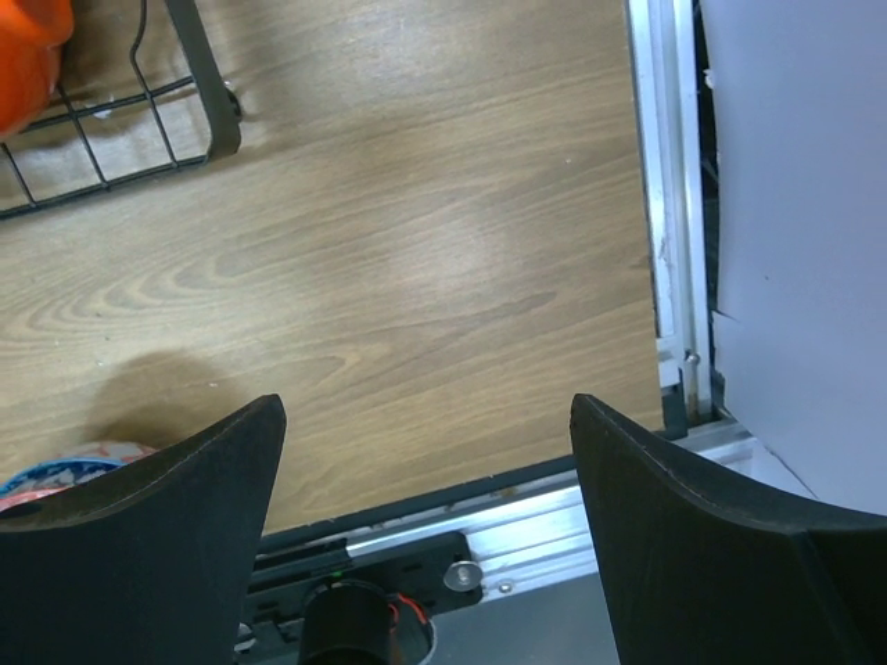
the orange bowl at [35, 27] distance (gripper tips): 0.195 m
